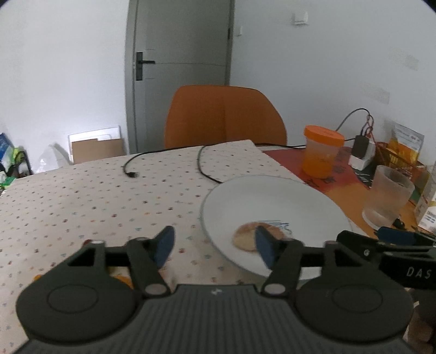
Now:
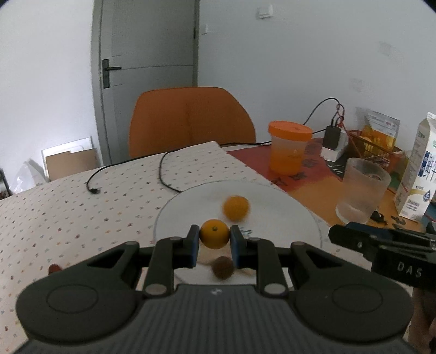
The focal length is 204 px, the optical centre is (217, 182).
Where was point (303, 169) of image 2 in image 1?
[332, 174]
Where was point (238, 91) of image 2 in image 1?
[270, 95]
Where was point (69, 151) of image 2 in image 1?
[96, 139]
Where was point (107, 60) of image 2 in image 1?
[141, 53]
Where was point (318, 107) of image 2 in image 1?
[347, 117]
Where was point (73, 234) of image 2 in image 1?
[109, 213]
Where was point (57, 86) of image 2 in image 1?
[89, 74]
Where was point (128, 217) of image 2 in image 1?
[168, 202]
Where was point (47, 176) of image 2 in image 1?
[71, 161]
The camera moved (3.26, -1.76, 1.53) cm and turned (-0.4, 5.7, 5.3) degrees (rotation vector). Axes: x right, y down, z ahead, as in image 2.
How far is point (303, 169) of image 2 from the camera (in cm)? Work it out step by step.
In image 1: (332, 174)
Lens distortion: too large to triangulate
Depth by eye: about 47.9 cm
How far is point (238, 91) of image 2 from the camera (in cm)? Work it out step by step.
In image 1: (270, 95)
Lens distortion: too large to triangulate
Depth by eye: about 120.7 cm
